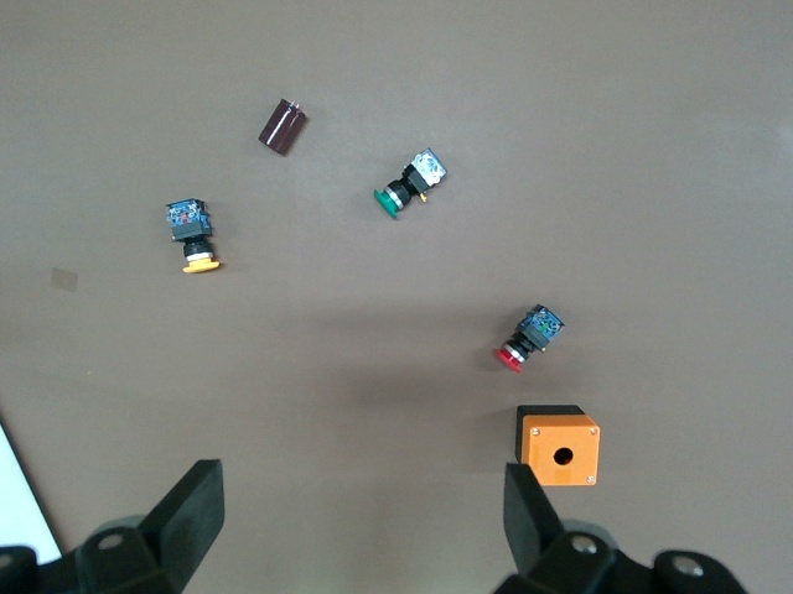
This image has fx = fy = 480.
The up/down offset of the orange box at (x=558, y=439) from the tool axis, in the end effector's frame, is 14 centimeters down.
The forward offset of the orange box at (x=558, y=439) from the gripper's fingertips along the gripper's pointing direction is 35 centimeters.
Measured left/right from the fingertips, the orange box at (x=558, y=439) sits 19 centimeters to the right.
